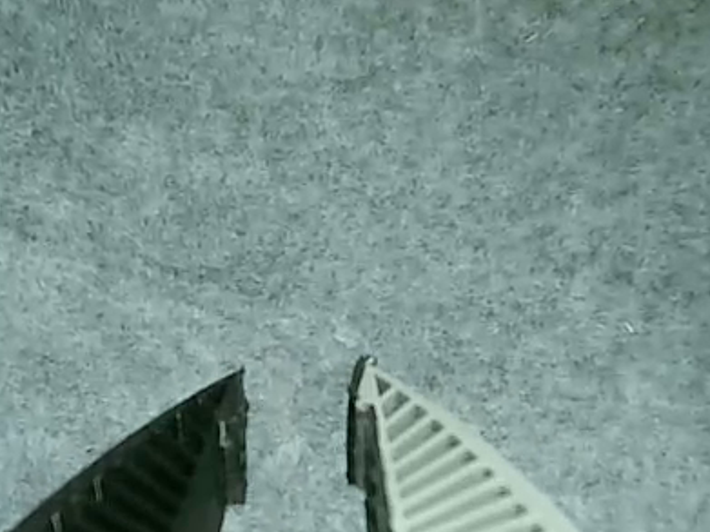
**Question:** Does point 427,531 fall at a range of less than 5 inches from the camera? Write 1 for yes and 0 for no.
**Answer:** 1

**Question:** Roughly how far is point 578,227 from point 427,531 in the actual scene? Tell me briefly.
**Answer:** It comes to 4.6 inches.

**Question:** What depth does the camera see point 137,460 at? Tell me briefly.
**Answer:** 4.3 inches.

**Question:** Let me know the depth of point 578,227. Tell me briefly.
**Answer:** It's roughly 7.8 inches from the lens.

**Question:** Estimate the distance between the camera and point 313,400. Tell me briefly.
**Answer:** It's roughly 7.9 inches from the lens.

**Question:** Distance of point 329,436 from the lens? Tell me briefly.
**Answer:** 7.9 inches.

